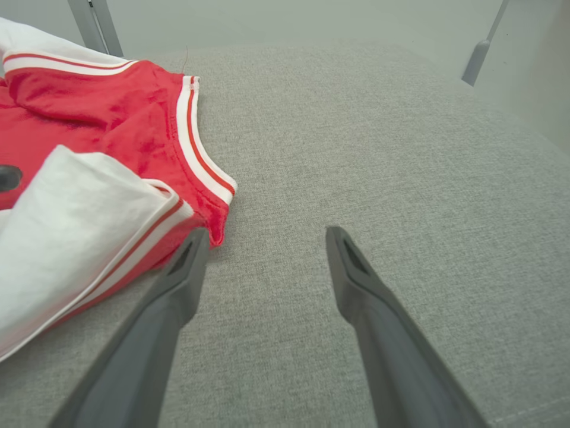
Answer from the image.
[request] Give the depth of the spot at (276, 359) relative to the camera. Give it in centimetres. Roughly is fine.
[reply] 14
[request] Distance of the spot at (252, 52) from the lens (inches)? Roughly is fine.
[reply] 15
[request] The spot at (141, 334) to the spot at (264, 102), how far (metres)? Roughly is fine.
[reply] 0.25
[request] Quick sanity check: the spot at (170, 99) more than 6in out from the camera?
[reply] Yes
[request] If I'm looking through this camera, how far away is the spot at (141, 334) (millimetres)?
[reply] 63
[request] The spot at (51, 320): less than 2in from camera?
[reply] No
